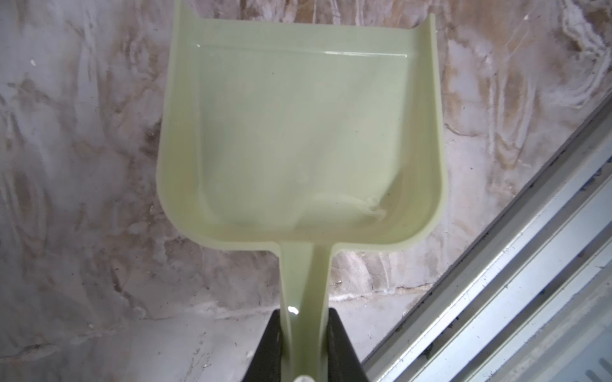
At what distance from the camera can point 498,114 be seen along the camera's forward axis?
126mm

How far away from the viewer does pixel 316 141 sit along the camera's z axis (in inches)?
4.43

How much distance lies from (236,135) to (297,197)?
0.144 ft

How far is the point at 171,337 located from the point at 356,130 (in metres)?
0.17

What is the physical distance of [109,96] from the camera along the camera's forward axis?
126 millimetres

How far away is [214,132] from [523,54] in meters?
0.18

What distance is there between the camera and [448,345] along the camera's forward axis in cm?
14.6

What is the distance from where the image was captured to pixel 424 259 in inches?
5.43

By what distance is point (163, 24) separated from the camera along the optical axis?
0.395ft

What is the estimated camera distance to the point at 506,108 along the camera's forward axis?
125 millimetres

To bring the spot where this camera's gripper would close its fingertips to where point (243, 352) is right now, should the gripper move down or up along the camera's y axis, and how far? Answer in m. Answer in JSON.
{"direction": "down", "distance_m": 0.046}

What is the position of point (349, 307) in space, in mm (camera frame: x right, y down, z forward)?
(32, 65, 142)

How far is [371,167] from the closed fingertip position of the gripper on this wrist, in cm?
7.9

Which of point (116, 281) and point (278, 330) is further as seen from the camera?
point (116, 281)

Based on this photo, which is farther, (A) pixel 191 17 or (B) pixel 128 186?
(B) pixel 128 186

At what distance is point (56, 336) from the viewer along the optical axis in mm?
146

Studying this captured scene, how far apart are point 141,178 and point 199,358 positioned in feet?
0.39

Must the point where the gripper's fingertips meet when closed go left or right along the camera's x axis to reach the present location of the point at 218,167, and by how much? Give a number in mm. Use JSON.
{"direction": "left", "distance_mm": 42}

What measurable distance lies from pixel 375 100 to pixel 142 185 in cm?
14.4

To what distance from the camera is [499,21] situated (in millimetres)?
119

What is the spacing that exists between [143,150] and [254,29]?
9.1 centimetres

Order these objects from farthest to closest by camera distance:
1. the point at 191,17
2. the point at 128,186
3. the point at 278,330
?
the point at 128,186, the point at 191,17, the point at 278,330

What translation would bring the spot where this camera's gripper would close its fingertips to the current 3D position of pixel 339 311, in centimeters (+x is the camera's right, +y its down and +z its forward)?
(2.6, 1.7, 4.8)

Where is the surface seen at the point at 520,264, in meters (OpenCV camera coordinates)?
(0.141, 0.037, 0.139)

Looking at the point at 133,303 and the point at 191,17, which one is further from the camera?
the point at 133,303

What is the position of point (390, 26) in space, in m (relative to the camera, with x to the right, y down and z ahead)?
(0.050, -0.092, 0.120)

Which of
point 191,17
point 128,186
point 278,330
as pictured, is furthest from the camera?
point 128,186
